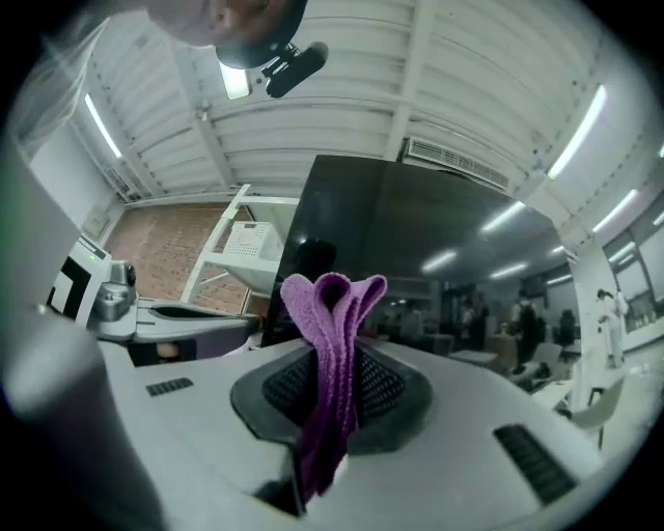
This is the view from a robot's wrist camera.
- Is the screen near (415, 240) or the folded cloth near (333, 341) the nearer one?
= folded cloth
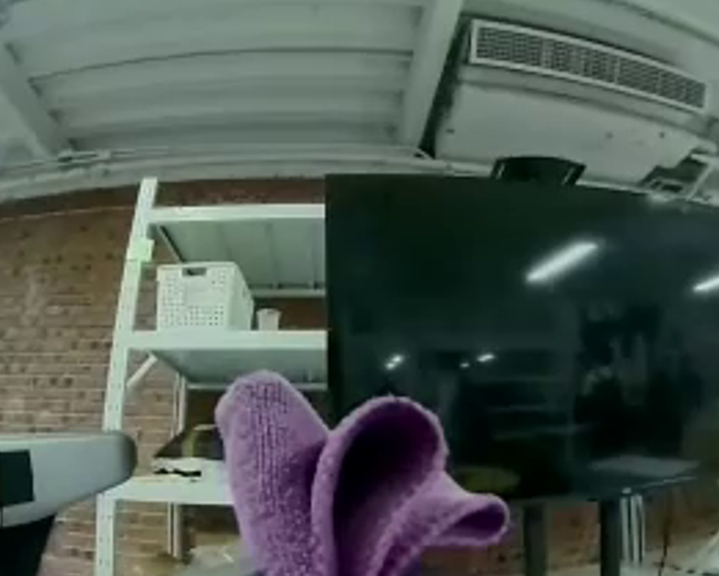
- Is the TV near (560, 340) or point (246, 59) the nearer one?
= TV near (560, 340)
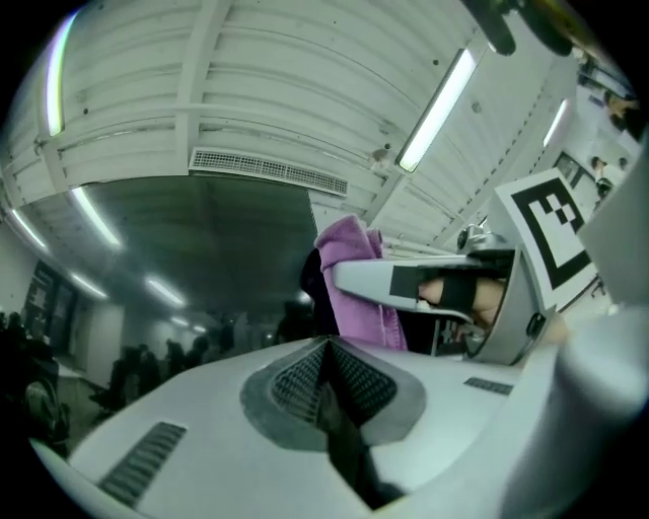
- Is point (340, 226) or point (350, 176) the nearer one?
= point (340, 226)
